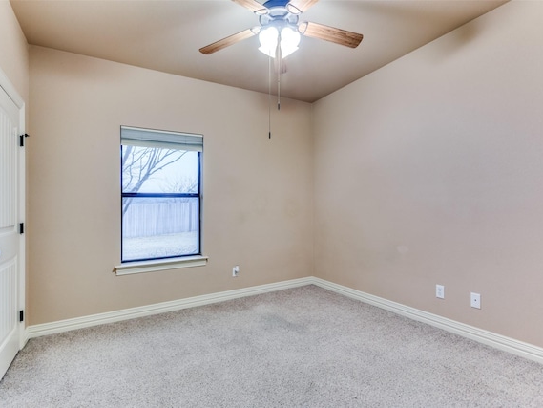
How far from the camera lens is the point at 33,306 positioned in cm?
281

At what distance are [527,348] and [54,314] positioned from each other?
3959mm

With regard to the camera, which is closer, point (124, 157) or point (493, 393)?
point (493, 393)

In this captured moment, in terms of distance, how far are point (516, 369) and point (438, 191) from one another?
145cm

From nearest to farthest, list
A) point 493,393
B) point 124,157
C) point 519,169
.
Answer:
point 493,393, point 519,169, point 124,157

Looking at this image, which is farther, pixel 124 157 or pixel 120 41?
pixel 124 157

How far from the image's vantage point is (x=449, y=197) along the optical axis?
2.67 metres

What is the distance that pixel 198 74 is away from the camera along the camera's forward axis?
3.41 metres

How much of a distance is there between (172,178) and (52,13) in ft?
5.63

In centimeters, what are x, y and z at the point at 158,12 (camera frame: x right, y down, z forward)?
(-87, -147, 236)

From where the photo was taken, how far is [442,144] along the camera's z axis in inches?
107

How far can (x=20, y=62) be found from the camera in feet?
8.28

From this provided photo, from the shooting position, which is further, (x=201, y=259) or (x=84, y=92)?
(x=201, y=259)

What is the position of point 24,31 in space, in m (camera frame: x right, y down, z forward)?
(-2.05, -1.44, 2.58)

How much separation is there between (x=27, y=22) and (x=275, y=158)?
8.87 feet

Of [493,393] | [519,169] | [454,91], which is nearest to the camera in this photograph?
[493,393]

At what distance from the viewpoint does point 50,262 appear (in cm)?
287

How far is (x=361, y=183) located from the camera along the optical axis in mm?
3574

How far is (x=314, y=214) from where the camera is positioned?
437 centimetres

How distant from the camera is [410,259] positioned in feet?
9.87

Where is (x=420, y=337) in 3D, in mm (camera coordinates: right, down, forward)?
(1284, 1151, 2563)

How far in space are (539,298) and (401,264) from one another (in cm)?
115

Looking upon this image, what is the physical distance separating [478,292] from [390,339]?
82cm
